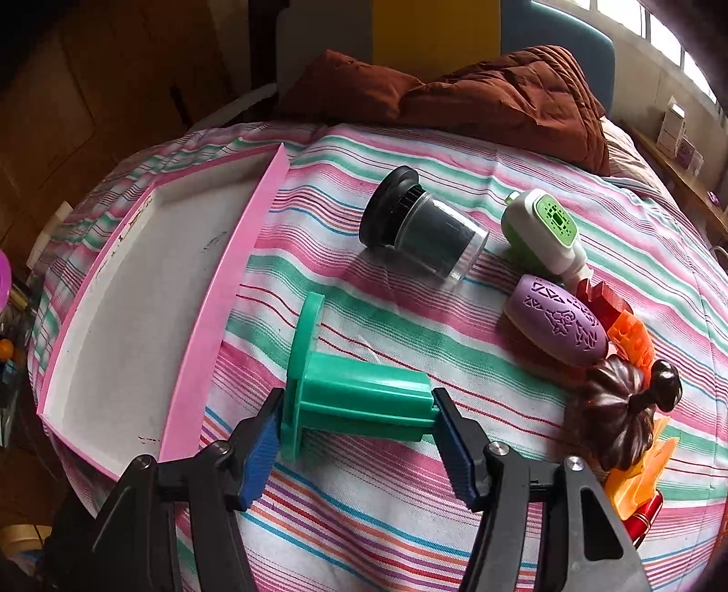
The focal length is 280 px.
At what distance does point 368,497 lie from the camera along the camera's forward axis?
10.8cm

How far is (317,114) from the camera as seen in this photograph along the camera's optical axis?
0.315 metres

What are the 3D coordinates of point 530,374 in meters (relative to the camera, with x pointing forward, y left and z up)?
(0.134, -0.097, -0.032)

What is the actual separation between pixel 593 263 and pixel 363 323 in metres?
0.204

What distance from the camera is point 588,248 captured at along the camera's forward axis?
180 mm

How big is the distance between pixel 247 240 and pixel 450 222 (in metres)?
0.134

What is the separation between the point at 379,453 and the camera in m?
0.119

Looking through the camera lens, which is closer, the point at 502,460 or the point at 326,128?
the point at 502,460

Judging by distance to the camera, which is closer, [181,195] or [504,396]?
[504,396]

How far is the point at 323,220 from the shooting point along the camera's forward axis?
0.659 feet

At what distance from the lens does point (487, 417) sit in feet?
0.406

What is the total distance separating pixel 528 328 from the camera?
0.439 ft

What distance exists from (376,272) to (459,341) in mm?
67

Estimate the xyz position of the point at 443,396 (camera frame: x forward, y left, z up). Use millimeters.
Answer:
(108, -35, -32)

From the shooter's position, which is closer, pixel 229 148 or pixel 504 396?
pixel 504 396

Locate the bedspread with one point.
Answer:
(454, 501)

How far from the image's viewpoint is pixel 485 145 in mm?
265

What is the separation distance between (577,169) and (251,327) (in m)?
0.417
